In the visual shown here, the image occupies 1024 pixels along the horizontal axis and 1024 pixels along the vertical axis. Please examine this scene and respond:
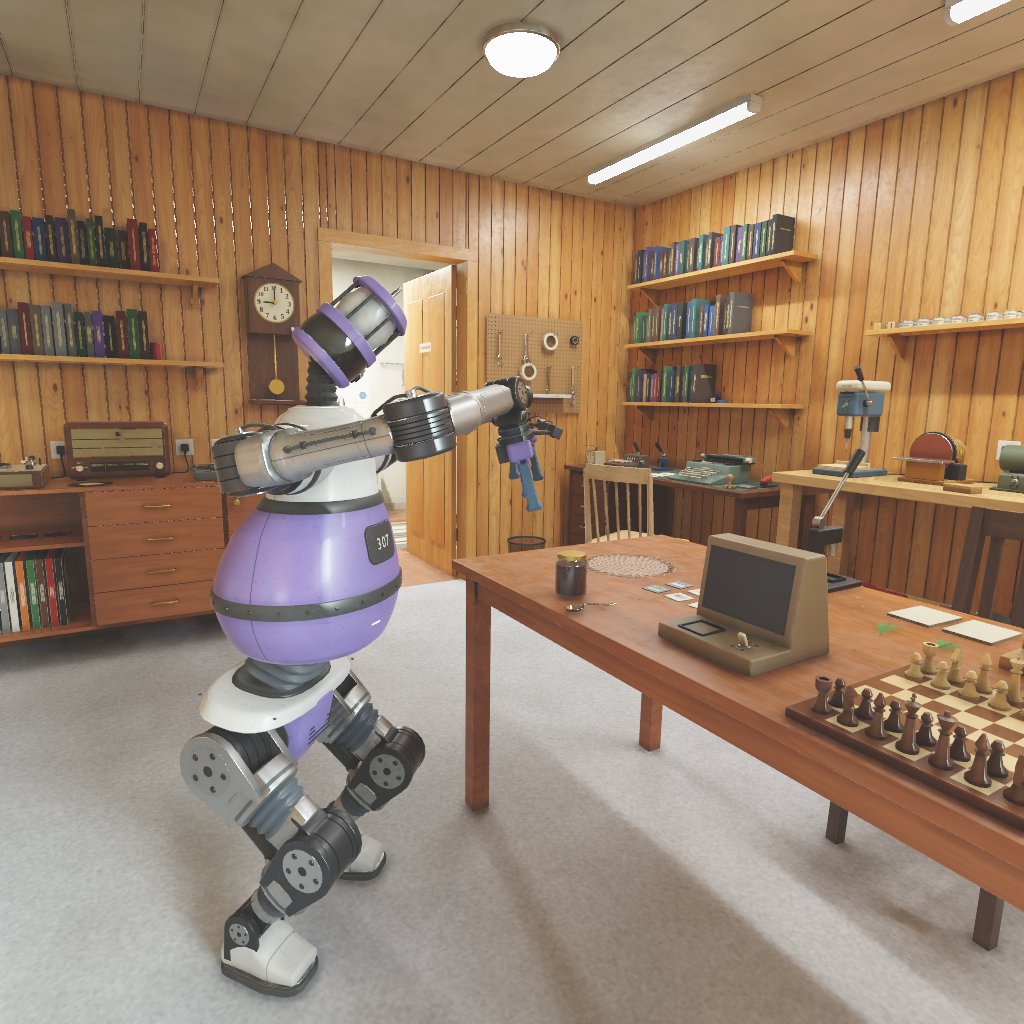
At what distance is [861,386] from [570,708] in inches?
74.70

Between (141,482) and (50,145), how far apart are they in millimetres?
1557

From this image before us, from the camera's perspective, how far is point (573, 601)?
1476 mm

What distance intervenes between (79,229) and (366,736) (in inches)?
107.96

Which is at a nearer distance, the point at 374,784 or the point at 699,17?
the point at 374,784

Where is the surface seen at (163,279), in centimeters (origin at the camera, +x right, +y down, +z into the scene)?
(-165.7, -110.6, 309.6)

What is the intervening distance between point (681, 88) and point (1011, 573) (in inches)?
99.65

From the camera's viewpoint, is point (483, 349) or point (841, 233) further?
point (483, 349)

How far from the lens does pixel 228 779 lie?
1250 mm

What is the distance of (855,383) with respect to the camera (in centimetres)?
288.8

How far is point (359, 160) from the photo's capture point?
3604mm

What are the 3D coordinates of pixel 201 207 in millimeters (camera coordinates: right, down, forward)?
(-1553, -1523, 3256)

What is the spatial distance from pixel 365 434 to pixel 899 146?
10.916 ft

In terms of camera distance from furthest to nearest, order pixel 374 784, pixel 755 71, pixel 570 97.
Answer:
pixel 570 97
pixel 755 71
pixel 374 784

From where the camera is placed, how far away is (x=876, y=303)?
10.481 ft

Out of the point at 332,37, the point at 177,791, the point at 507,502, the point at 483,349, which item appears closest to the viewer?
the point at 177,791

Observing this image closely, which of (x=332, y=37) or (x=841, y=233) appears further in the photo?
(x=841, y=233)

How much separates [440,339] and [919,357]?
8.938ft

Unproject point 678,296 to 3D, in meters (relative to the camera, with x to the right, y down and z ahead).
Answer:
(1.102, -1.427, 4.311)

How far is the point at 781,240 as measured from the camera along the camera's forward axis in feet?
11.491

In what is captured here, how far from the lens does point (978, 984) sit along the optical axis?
1371mm

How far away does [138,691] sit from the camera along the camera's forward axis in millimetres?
2662

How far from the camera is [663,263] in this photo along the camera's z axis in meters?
4.219
